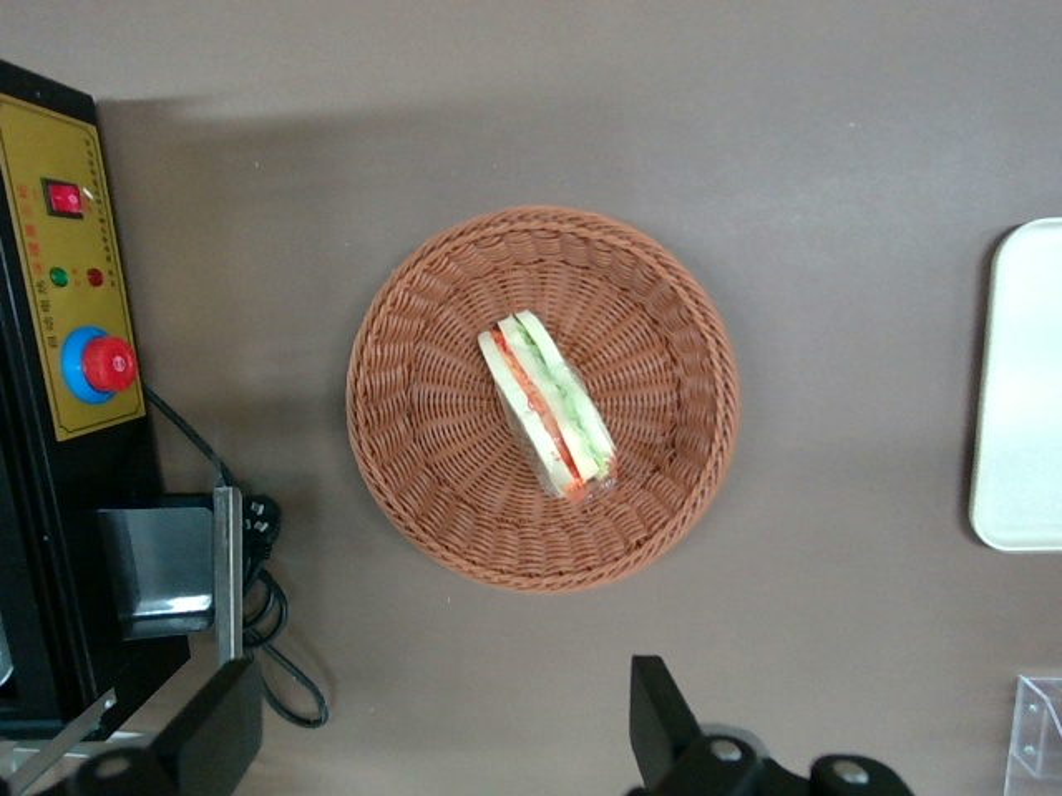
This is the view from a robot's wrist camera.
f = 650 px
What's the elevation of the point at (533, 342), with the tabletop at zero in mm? It's 49 millimeters up.
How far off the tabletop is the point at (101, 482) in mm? It's 75 millimeters up.
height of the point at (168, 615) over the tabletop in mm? It's 62 millimeters up.
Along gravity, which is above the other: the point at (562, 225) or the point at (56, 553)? It's the point at (56, 553).
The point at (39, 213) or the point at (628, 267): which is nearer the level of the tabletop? The point at (628, 267) is lower.
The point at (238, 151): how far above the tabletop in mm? It's 0 millimeters up.
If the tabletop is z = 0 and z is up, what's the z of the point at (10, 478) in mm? It's 137 millimeters up.
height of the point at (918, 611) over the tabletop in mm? Its height is 0 millimeters.
